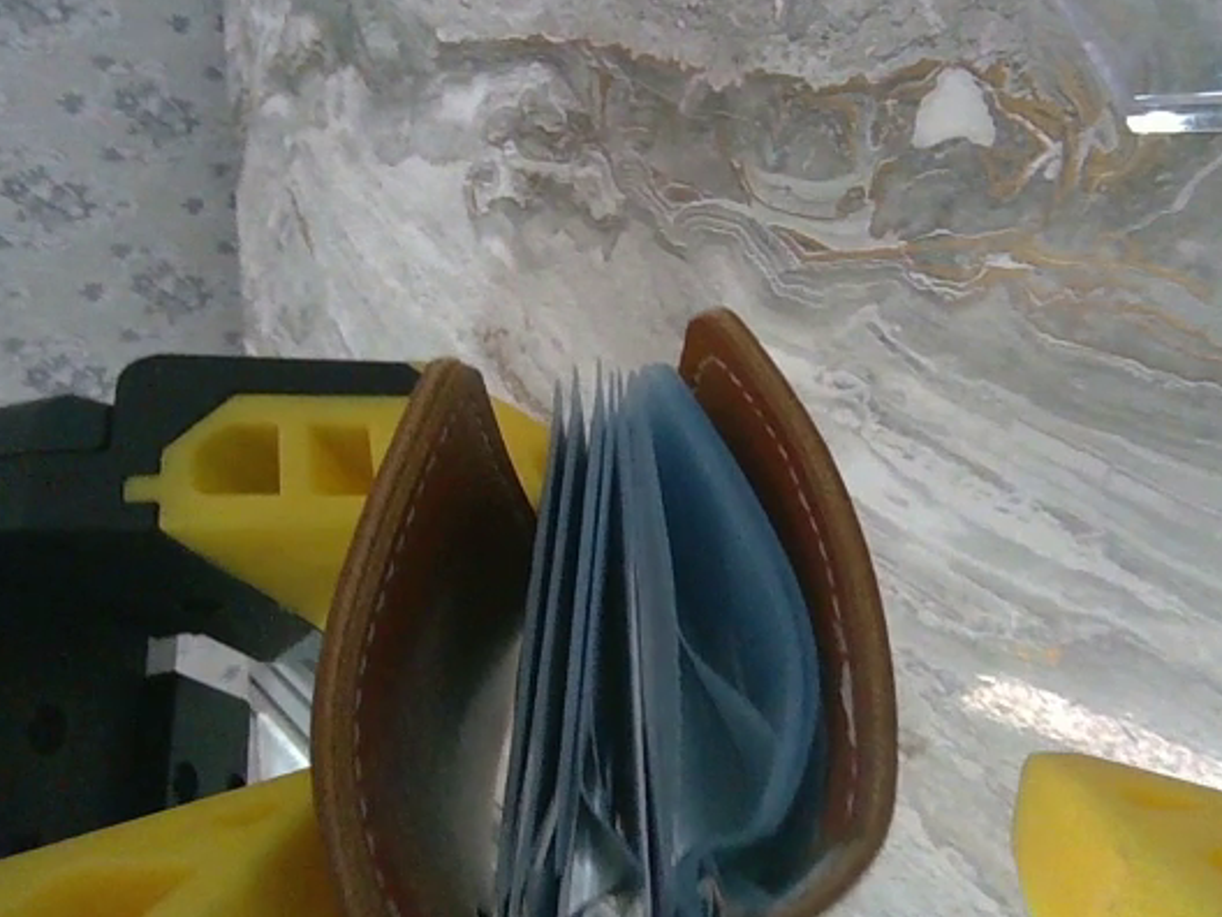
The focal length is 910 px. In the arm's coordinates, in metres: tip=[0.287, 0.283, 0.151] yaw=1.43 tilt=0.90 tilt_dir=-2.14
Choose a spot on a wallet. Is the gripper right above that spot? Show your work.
Wallet: at (605, 719)
Where the gripper would land: (698, 802)
Gap right in the picture ≈ 0.004 m
Gap up in the picture ≈ 0.014 m
Picture right, in the arm's axes = (cos(yaw), sin(yaw)) = (cos(1.43), sin(1.43)) = (0.140, 0.990)
Picture up, in the arm's axes = (-sin(yaw), cos(yaw)) = (-0.990, 0.140)
Move = gap right × picture right + gap up × picture up = 0.004 × (0.140, 0.990) + 0.014 × (-0.990, 0.140) = (-0.013, 0.006) m
Target = tip + move = (0.287, 0.283) + (-0.013, 0.006) = (0.274, 0.289) m
Length of the move = √((-0.013)² + 0.006²) = 0.014 m
Lined up (within 0.02 m)? 0.014 < 0.02, so yes
